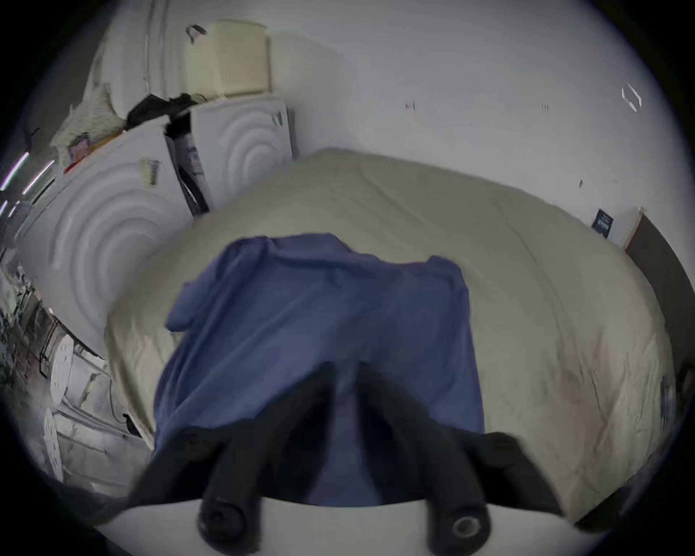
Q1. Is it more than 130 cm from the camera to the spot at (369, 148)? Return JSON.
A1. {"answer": false}

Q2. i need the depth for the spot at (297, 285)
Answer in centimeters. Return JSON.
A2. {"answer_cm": 26.9}

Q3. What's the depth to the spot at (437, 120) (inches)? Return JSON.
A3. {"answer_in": 27.3}

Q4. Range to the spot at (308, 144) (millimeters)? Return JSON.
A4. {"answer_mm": 1000}

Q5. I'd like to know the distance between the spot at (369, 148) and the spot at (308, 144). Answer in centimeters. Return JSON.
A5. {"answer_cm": 36.5}

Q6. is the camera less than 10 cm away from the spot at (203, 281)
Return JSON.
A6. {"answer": false}

